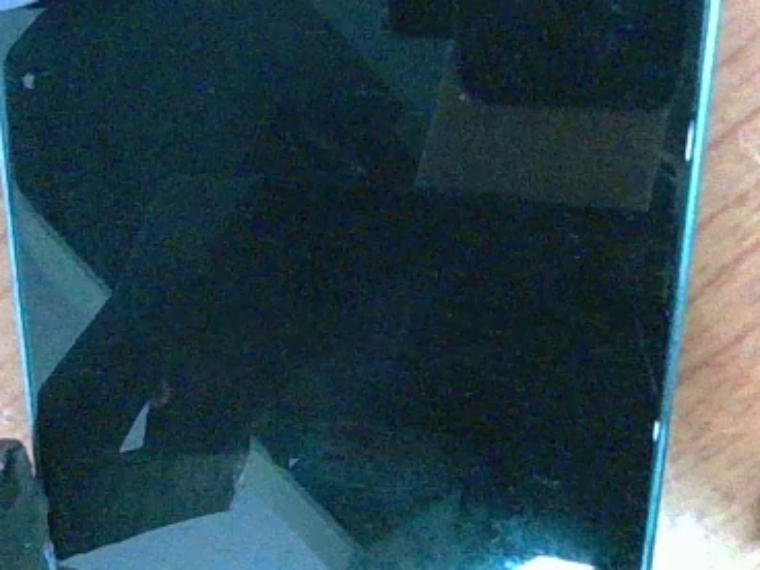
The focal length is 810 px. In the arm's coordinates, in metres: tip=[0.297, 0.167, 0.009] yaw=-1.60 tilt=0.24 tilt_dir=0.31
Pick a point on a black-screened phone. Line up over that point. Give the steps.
Black-screened phone: at (364, 236)
Going straight down, the gripper lands at: (416, 486)
Offset right in the image ≈ -0.005 m
Offset up in the image ≈ 0.033 m
Image right, in the arm's axes = (cos(yaw), sin(yaw)) = (cos(-1.60), sin(-1.60)) = (-0.029, -1.000)
Image up, in the arm's axes = (-sin(yaw), cos(yaw)) = (1.000, -0.029)
Move = offset right · image right + offset up · image up = -0.005 · (-0.029, -1.000) + 0.033 · (1.000, -0.029) = (0.033, 0.004) m
Goal = tip + move = (0.297, 0.167) + (0.033, 0.004) = (0.330, 0.171) m
Length of the move = √(0.033² + 0.004²) = 0.033 m
Already lined up (within 0.02 m)? 0.033 ≥ 0.02, so no
